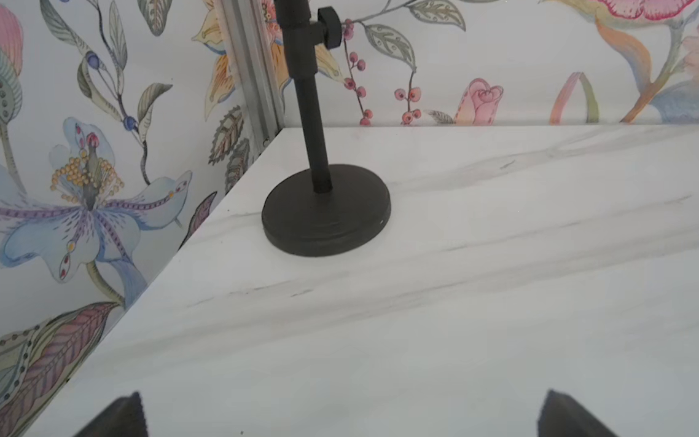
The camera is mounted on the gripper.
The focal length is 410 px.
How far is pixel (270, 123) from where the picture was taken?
About 563 millimetres
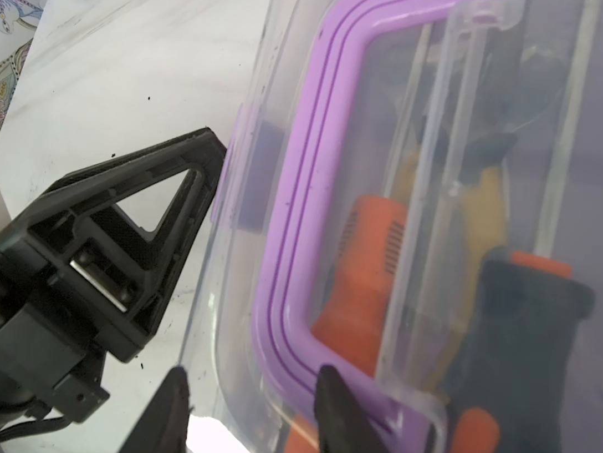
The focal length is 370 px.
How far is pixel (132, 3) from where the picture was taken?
About 381 millimetres
